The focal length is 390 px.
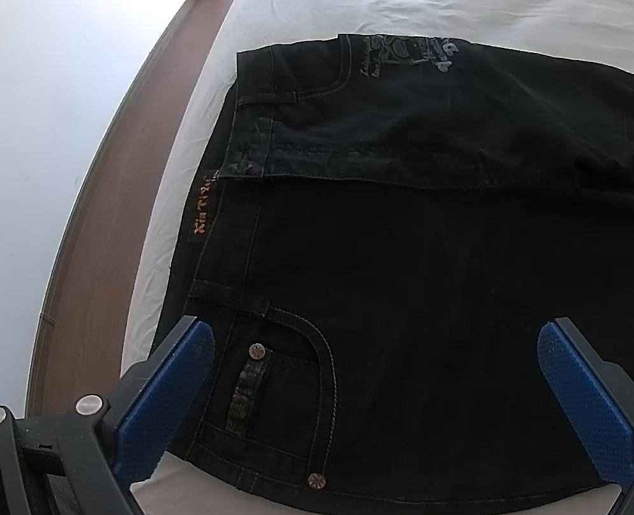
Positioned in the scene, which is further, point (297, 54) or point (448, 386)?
point (297, 54)

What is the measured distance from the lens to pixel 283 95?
0.36 m

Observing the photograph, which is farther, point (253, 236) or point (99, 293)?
point (99, 293)

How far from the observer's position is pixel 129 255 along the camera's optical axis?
1167mm

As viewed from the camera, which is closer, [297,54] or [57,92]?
[297,54]

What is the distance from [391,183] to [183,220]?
6.62 inches

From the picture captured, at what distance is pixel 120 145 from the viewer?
1378mm

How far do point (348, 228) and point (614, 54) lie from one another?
0.46 meters

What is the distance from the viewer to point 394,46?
15.22 inches

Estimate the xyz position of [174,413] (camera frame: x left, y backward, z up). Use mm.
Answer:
(38, -91, -40)

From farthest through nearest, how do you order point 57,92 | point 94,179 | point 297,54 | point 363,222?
point 94,179, point 57,92, point 297,54, point 363,222

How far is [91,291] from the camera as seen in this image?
1118 mm

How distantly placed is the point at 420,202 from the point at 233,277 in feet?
0.48

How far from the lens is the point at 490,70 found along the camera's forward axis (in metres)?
0.35

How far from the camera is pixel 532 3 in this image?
43.8cm

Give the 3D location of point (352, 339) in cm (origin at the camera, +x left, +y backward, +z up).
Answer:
(-2.1, -24.1, -5.1)

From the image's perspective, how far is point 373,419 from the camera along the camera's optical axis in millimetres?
217

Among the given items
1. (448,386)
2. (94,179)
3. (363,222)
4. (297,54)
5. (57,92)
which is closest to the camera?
(448,386)

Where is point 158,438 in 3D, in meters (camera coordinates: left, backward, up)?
(0.039, -0.082, -0.044)

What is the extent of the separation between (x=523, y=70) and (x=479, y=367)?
1.080 feet

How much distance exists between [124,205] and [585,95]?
4.412ft

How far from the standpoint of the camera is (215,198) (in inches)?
12.21

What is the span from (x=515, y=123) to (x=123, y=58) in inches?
62.91
